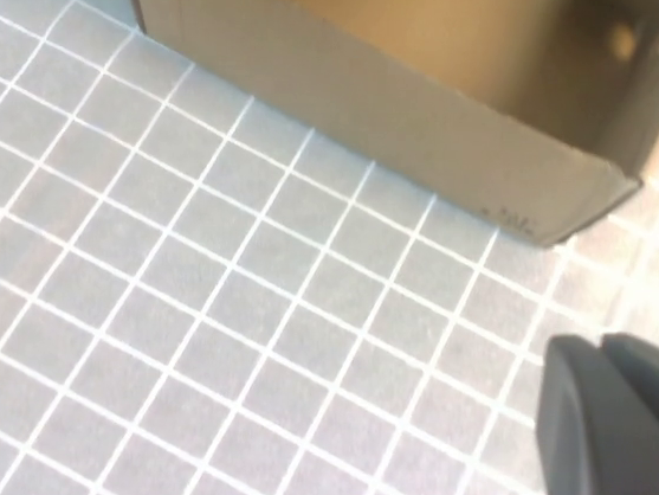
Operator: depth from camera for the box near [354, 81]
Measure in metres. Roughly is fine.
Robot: 0.41 metres
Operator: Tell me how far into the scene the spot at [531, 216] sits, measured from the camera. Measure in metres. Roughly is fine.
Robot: 0.45 metres
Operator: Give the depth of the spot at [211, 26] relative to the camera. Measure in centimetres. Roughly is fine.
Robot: 44 centimetres
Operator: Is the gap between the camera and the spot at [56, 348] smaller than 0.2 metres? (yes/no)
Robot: No
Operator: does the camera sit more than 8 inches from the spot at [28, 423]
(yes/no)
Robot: Yes
